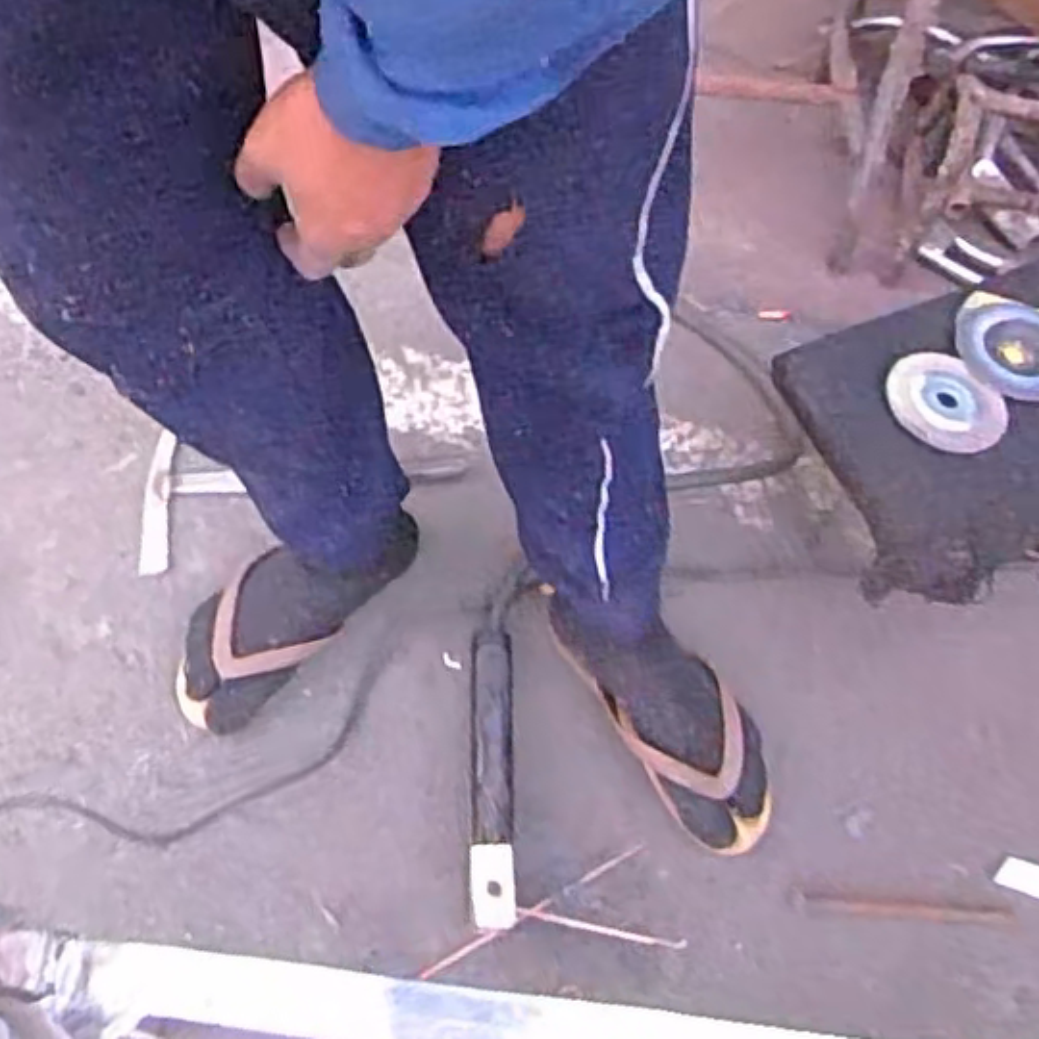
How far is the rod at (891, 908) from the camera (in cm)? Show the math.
Opposite edges: (794, 898), (1015, 915)
Physical size: about 16.3 cm
Size in pixels = sqrt((1015 - 794)^2 + (915 - 898)^2) = 222 px
Focal length: about 1140 px
Depth = focal length * physical size / size in pixels = 1140 * 16.3 / 222 = 83.7 cm
